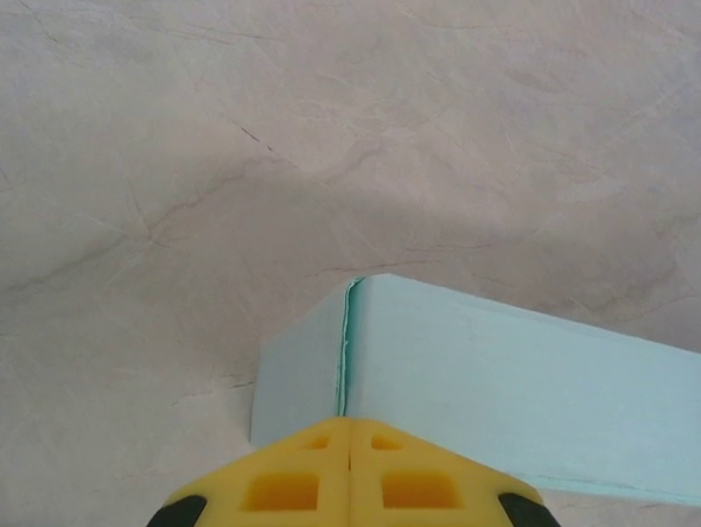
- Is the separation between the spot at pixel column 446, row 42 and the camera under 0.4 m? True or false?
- True
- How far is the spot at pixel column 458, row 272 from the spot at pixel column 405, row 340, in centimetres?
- About 14.6 cm apart.
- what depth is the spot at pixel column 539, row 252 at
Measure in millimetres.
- The spot at pixel column 539, row 252 sits about 266 mm away.
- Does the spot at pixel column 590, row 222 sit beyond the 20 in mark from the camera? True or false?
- False
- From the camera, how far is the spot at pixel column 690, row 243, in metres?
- Maybe 0.319 m.
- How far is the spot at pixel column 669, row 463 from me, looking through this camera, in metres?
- The depth is 0.121 m.
